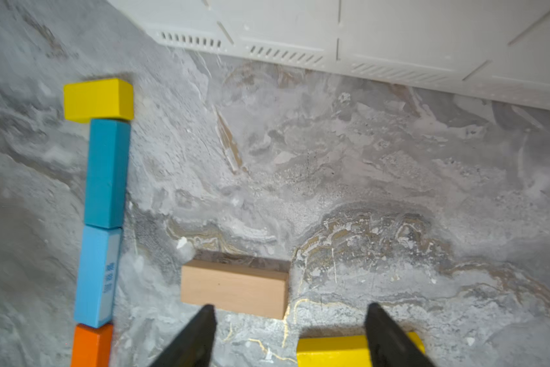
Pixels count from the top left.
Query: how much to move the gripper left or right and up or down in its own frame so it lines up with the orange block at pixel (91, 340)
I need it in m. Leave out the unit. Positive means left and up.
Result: +0.191, -0.121
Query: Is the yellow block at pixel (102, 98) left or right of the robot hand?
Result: left
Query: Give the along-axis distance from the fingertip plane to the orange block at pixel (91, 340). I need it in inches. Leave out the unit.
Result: 2.4
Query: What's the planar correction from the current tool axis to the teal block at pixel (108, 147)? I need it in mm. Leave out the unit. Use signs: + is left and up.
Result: +167, +34
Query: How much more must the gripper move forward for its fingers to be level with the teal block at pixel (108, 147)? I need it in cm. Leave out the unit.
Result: 12.9
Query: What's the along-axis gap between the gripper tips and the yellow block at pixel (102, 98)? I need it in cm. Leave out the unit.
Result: 14.7
